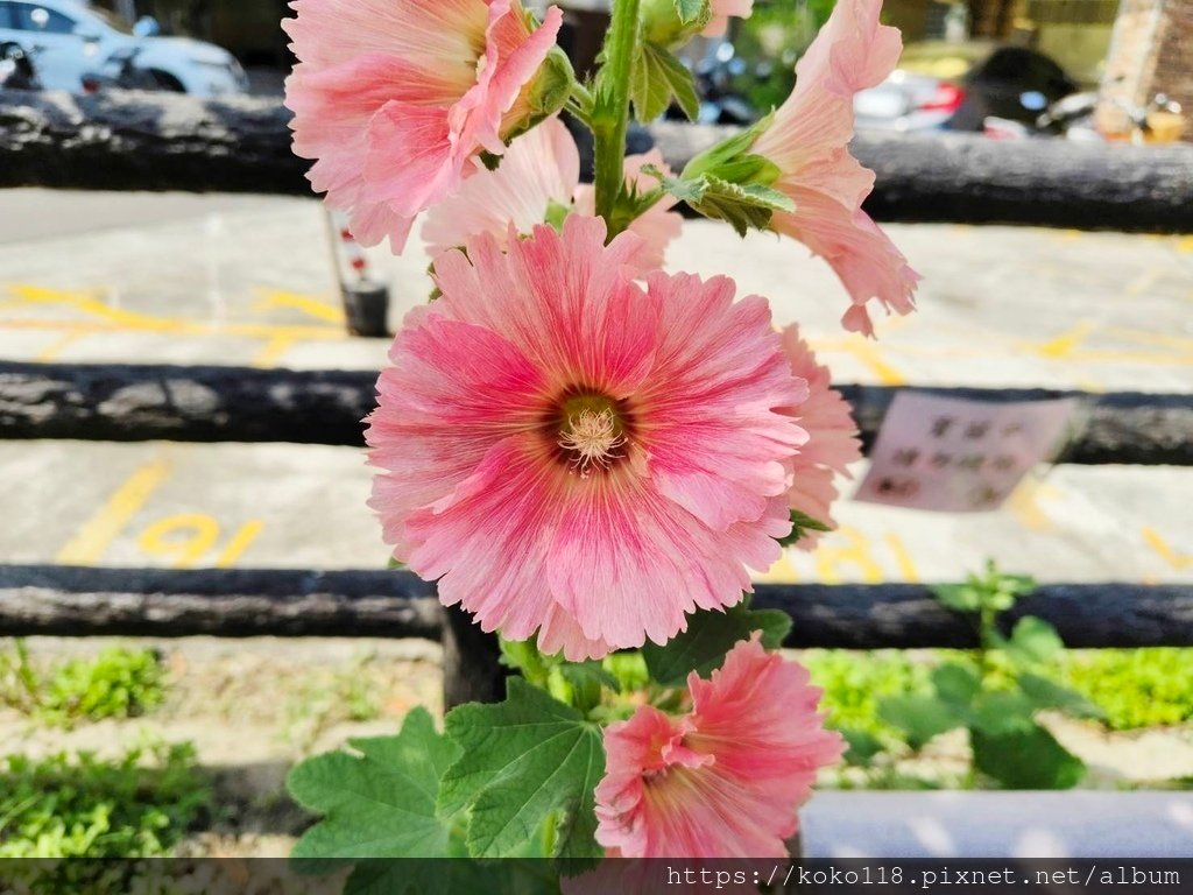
I want to know how far the large pink blossom at (x=583, y=441) is from the camera.
[A] 11.3 inches [B] 6.5 inches
Answer:
[A]
depth check: the ruffled pink petal at (x=719, y=402) beyond the green leaf at (x=523, y=774)?
[A] Yes [B] No
Answer:
[B]
Compute the depth of the surface at (x=803, y=739) in camera coordinates.
[A] 12.5 inches [B] 8.7 inches
Answer:
[A]
Please tell me the depth of the surface at (x=769, y=538) as seen from the camera.
[A] 10.9 inches [B] 18.0 inches [C] 29.6 inches [D] 6.6 inches
Answer:
[A]
If you stretched a string from the large pink blossom at (x=583, y=441) straight to the green leaf at (x=523, y=774), how long would it be?
[A] 2.0 inches [B] 2.9 inches [C] 4.2 inches [D] 6.1 inches
Answer:
[C]
does the surface at (x=707, y=390) exceed 6.7 inches in distance from the camera
[A] No [B] Yes
Answer:
[B]
